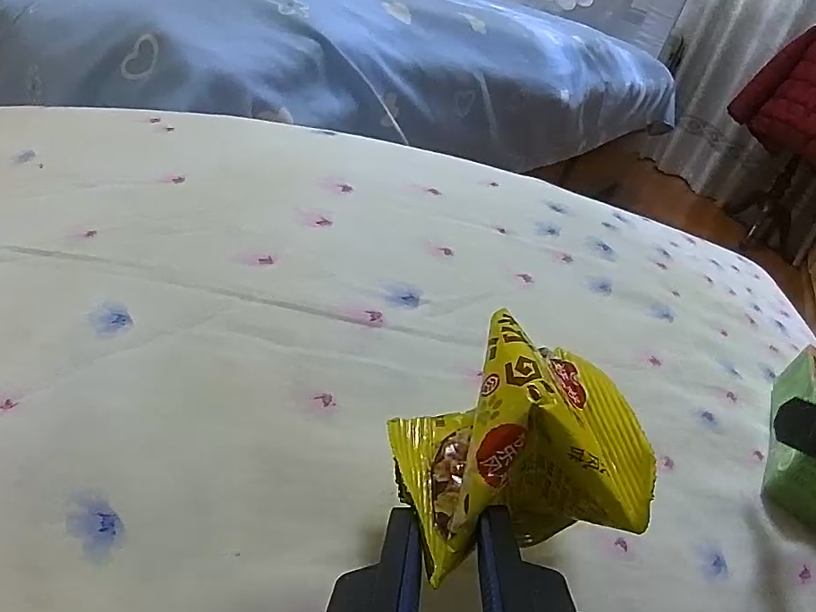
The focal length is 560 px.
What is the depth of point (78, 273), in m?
0.18
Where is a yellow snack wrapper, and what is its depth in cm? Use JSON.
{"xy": [552, 443], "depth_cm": 12.0}
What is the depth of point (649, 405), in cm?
22.1
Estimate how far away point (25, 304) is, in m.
0.16
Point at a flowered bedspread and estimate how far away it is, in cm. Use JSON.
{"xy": [64, 431], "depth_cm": 13.5}
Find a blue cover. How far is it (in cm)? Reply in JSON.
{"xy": [169, 19], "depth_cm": 33.2}
